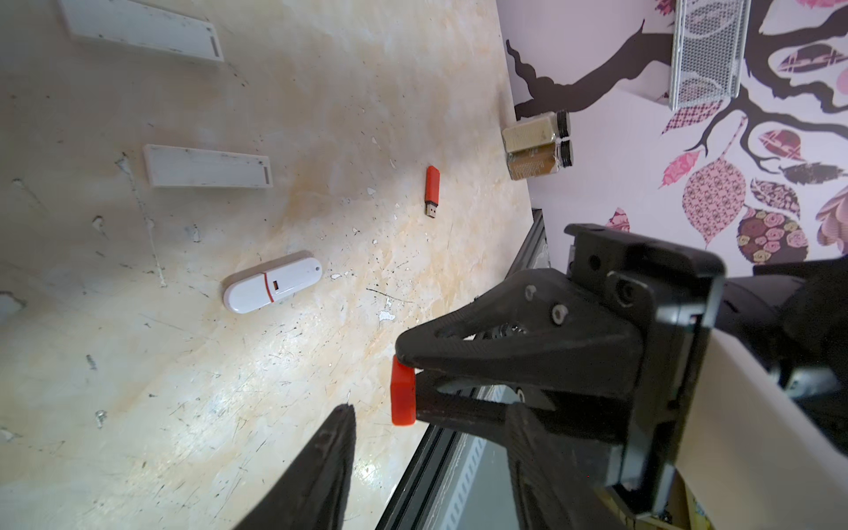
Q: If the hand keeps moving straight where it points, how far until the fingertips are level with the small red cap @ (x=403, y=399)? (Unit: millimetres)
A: 8 mm.
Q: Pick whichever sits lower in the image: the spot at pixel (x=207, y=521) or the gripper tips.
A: In the image, the spot at pixel (x=207, y=521) appears lower than the gripper tips.
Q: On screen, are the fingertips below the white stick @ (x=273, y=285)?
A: Yes.
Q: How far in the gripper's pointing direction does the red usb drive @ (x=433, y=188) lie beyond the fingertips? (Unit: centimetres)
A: That'd be 26 cm.
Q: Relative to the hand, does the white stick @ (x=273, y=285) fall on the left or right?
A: The answer is left.
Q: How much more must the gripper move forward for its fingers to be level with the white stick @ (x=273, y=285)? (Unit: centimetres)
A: 9 cm along the approach axis.
